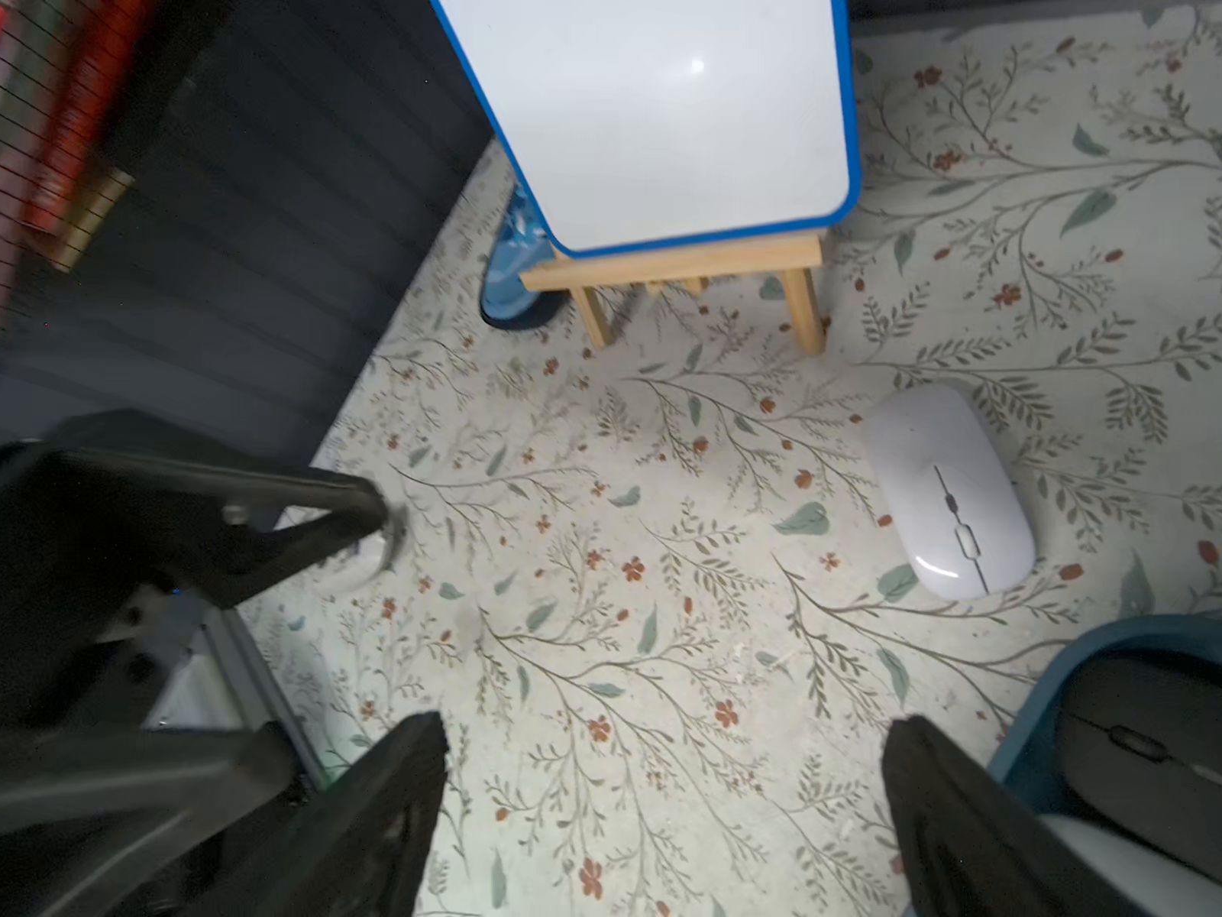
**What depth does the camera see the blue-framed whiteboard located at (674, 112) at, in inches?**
10.2 inches.

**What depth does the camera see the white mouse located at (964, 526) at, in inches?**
10.3 inches.

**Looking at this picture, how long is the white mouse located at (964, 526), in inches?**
4.4 inches.

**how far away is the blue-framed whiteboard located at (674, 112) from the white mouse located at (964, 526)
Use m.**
0.246 metres.

